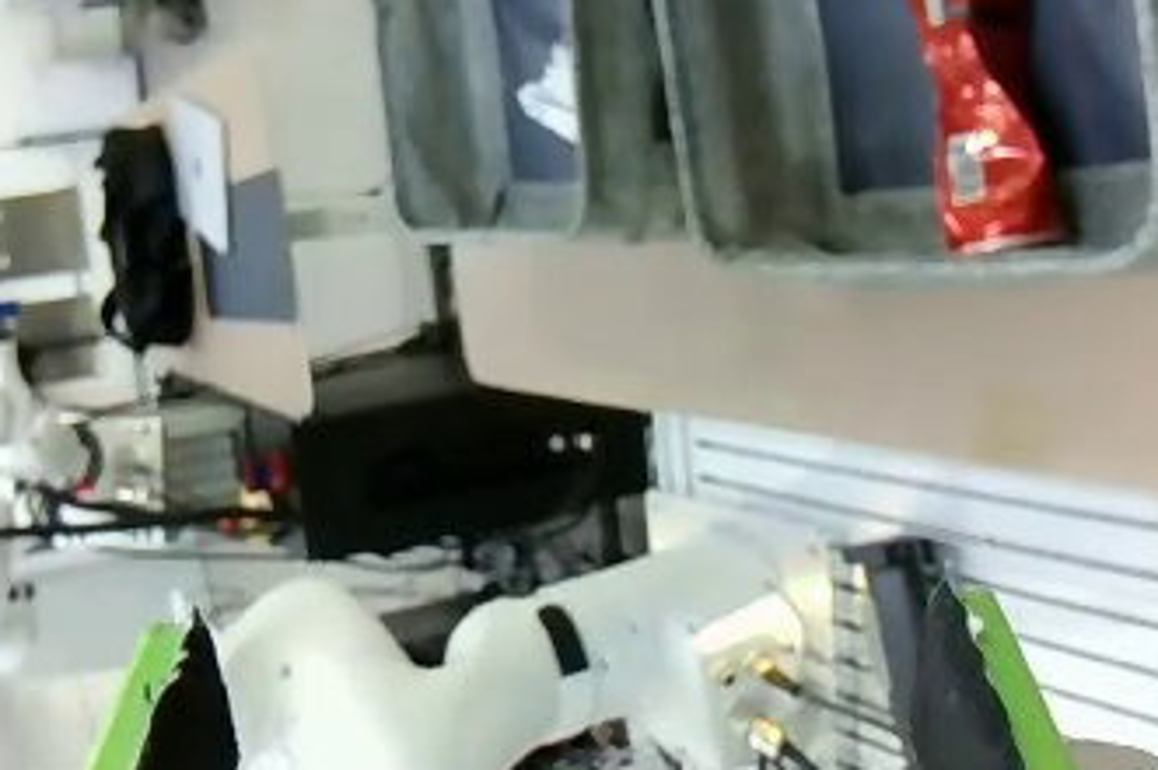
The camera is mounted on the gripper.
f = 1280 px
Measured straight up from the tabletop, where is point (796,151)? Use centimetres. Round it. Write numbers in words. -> two centimetres
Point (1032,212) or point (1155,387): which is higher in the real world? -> point (1032,212)
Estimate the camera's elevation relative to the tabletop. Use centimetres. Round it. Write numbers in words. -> forty-five centimetres
